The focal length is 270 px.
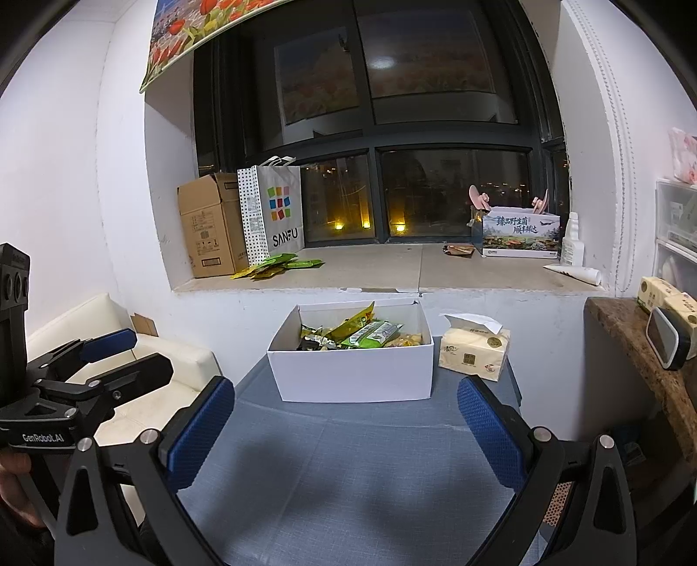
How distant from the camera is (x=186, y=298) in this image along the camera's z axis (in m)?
0.879

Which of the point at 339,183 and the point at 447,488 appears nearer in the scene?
the point at 447,488

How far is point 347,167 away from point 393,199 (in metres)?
0.245

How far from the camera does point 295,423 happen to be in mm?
435

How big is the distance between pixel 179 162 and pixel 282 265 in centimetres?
65.8

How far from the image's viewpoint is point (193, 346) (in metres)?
0.965

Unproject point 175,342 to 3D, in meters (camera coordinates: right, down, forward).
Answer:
(-0.742, 0.184, 1.007)

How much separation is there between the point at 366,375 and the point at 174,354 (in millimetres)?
879

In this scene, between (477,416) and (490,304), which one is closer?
(477,416)

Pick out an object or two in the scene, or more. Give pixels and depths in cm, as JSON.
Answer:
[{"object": "cardboard box", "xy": [206, 226], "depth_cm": 88.9}, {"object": "dark packet", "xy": [458, 250], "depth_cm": 82.4}, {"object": "SANFU paper bag", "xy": [274, 208], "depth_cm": 100.5}, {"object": "tissue pack", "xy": [475, 350], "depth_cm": 45.6}, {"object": "white open box", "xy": [353, 374], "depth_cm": 44.1}, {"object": "printed box", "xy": [520, 235], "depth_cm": 73.5}]

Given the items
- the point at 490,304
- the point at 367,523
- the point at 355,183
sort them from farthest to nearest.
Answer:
the point at 355,183, the point at 490,304, the point at 367,523

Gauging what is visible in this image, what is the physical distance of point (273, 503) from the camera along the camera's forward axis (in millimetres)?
283

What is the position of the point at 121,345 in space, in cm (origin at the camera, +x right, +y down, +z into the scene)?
(-19.6, 3.9, 17.3)

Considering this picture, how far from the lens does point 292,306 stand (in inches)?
29.10

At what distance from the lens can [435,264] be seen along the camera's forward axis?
77.3cm

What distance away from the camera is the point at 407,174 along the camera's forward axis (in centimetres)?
101.2

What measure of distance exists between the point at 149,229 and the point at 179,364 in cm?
55.2

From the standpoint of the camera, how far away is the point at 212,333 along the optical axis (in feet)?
2.963
